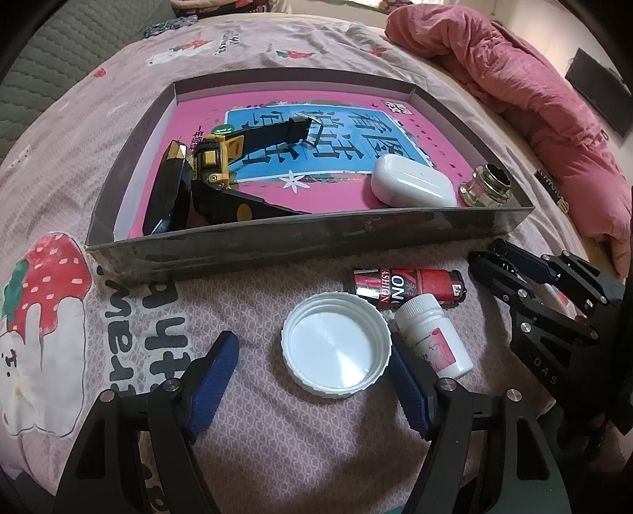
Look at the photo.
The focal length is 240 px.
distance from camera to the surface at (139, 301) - 0.105 m
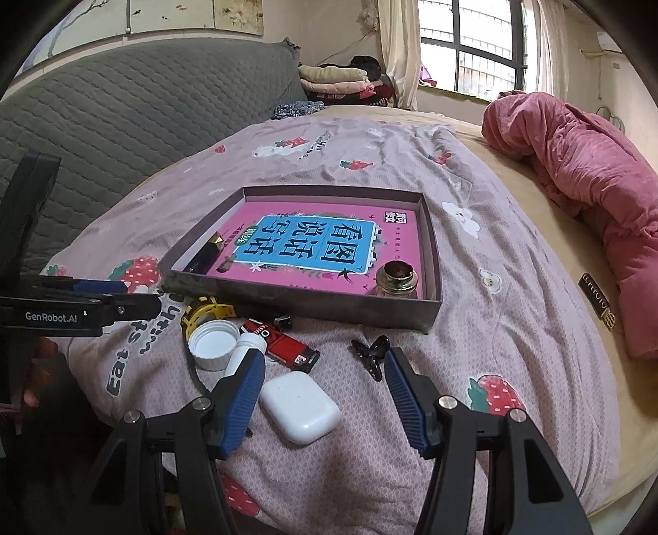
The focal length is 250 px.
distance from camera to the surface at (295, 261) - 0.283 m
